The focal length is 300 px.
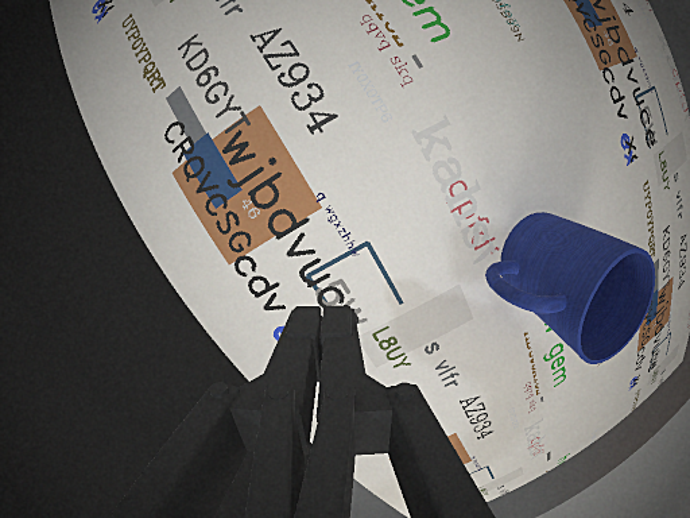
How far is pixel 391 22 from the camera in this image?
0.17 m

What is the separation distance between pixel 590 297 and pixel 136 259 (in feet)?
2.06

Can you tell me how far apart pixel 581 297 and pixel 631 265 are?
72 millimetres

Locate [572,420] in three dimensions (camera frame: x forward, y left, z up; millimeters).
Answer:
(306, -341, -242)

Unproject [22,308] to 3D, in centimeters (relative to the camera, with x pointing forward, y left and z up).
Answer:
(20.8, 40.5, -6.2)

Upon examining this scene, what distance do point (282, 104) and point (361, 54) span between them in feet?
0.22

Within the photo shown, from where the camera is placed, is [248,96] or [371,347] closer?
[248,96]

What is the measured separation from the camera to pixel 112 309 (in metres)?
0.36

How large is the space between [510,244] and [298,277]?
6.74 inches

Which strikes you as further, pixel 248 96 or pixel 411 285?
pixel 411 285

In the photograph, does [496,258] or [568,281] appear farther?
[496,258]

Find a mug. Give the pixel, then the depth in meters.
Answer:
[576,277], 0.135 meters

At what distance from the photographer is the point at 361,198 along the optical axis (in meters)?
0.21

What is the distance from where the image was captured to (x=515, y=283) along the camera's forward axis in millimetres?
204

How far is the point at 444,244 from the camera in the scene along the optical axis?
0.726ft

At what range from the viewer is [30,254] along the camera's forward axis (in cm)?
24.4

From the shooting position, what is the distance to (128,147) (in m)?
0.19

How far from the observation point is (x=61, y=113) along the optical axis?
0.35 meters
